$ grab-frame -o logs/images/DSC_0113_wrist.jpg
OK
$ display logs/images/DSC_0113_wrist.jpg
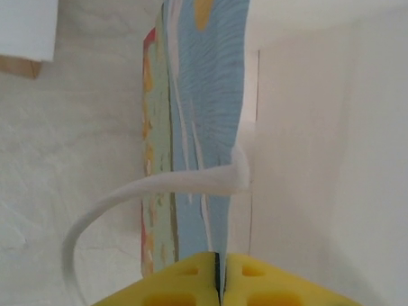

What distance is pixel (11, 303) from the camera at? 12.9 inches.
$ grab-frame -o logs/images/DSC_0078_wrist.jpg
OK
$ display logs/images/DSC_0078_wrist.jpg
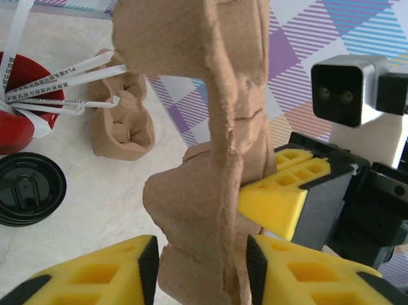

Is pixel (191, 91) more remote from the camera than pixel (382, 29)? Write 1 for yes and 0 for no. 1
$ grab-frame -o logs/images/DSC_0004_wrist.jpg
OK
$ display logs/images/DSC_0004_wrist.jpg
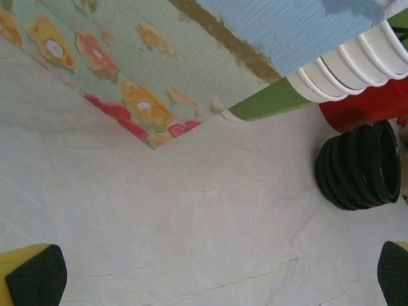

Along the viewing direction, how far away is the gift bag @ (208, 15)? 5.4 inches.
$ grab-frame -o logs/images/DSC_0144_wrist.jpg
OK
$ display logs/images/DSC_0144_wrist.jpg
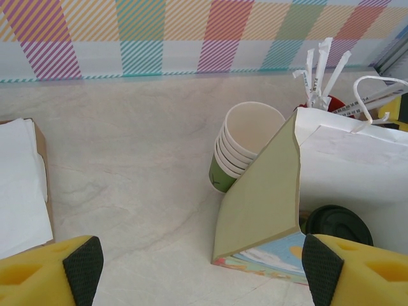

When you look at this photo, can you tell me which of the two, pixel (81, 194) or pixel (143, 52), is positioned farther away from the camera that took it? Pixel (143, 52).
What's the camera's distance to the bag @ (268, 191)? 9.3 inches.
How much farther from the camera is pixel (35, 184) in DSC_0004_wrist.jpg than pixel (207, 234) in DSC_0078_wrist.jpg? 4.7 inches.
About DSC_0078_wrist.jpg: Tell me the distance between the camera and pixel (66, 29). 21.2 inches.
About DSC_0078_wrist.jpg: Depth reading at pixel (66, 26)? 21.3 inches.
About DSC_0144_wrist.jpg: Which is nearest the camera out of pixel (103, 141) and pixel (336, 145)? Pixel (336, 145).
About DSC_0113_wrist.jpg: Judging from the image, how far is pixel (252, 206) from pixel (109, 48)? 9.5 inches.
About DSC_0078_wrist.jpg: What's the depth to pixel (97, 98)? 18.2 inches.
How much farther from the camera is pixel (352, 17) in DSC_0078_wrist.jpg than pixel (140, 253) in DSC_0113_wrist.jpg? 4.8 inches.
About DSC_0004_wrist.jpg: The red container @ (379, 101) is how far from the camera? 14.3 inches.
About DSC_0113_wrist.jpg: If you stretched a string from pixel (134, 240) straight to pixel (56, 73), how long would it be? 7.4 inches.
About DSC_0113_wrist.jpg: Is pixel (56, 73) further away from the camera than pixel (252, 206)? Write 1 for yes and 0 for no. 0
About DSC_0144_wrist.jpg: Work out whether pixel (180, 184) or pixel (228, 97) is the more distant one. Pixel (228, 97).
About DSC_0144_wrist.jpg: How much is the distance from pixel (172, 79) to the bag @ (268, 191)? 16.4 inches.
